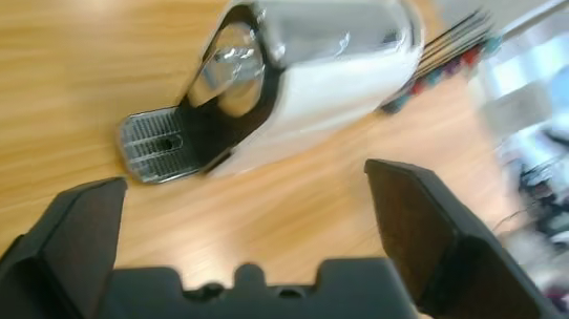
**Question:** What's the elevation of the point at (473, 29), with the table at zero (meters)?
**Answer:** 0.182 m

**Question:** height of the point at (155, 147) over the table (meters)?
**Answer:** 0.027 m

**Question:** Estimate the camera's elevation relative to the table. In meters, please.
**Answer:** 0.365 m

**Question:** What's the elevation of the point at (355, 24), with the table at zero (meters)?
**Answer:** 0.221 m

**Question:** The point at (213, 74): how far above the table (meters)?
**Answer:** 0.162 m

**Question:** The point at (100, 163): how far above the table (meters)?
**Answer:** 0.000 m

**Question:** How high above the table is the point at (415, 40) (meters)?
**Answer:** 0.220 m

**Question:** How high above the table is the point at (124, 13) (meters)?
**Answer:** 0.000 m

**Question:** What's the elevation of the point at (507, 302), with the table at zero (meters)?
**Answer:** 0.333 m

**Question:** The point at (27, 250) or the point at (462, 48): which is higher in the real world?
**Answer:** the point at (27, 250)

